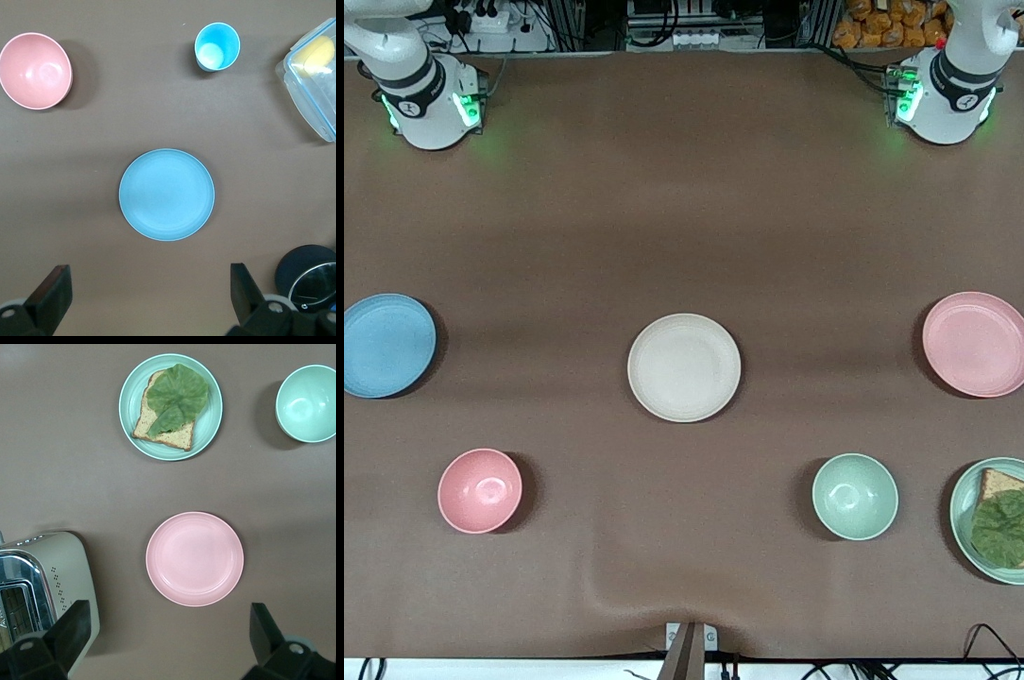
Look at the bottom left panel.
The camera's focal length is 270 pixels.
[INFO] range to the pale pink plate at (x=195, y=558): 564 mm
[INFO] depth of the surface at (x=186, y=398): 511 mm
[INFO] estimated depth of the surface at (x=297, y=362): 510 mm
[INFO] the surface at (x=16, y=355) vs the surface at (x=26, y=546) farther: the surface at (x=16, y=355)
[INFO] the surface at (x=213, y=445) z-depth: 540 mm
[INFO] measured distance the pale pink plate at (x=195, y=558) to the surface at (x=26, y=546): 309 mm
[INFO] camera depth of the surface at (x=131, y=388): 531 mm
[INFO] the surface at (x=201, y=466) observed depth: 547 mm
